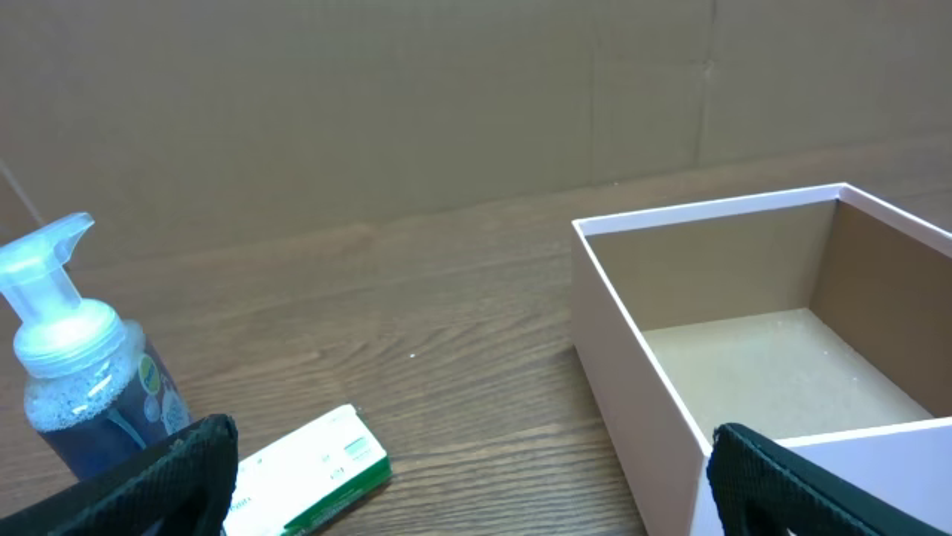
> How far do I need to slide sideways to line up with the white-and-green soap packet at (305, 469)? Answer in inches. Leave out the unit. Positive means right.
-3.7
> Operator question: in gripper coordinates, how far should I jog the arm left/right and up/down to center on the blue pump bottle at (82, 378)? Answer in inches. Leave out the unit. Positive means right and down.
(-7.3, 2.9)
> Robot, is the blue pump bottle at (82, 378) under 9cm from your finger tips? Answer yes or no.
no
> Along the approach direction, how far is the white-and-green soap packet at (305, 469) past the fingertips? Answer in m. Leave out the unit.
0.117
